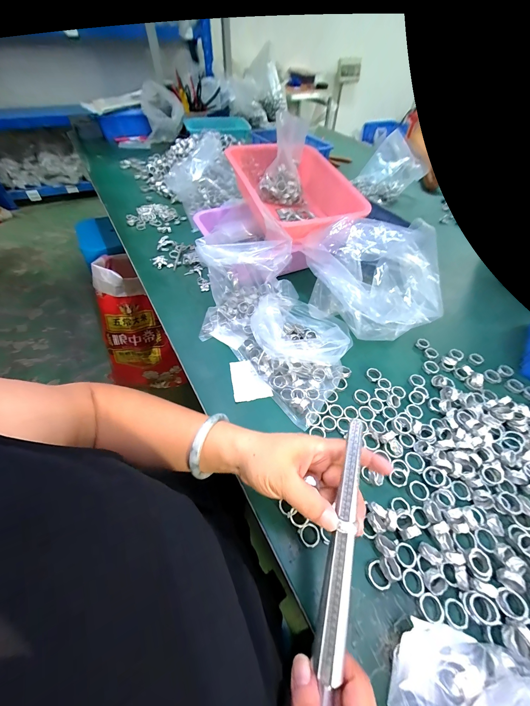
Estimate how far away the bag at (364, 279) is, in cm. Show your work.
Endpoints: (306, 262), (438, 262)
Physical size ~ 23.0 cm
Size in pixels = 438 - 306 = 132 px
Focal length ~ 250 px
Depth = focal length * physical size / size in pixels = 250 * 23.0 / 132 = 43.6 cm
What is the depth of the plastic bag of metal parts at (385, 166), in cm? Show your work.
Endpoints: (361, 192), (411, 149)
Physical size ~ 21.1 cm
Size in pixels = sqrt((411 - 361)**2 + (192 - 149)**2) = 66 px
Depth = focal length * physical size / size in pixels = 250 * 21.1 / 66 = 79.9 cm
